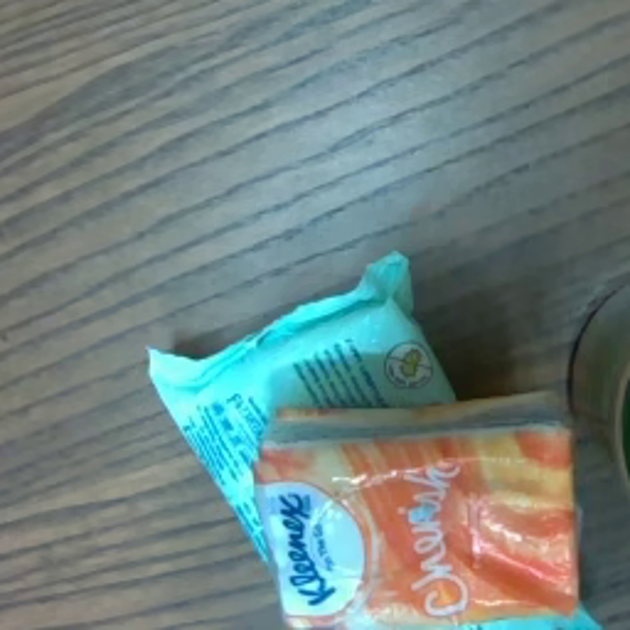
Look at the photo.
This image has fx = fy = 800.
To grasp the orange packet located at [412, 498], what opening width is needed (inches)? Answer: Around 2.9 inches.
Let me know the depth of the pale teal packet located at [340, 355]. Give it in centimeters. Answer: Around 20.8 centimeters.
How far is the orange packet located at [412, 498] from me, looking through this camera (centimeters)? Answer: Around 18.7 centimeters.
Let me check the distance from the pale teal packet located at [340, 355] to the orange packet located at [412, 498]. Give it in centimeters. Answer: Around 4.1 centimeters.
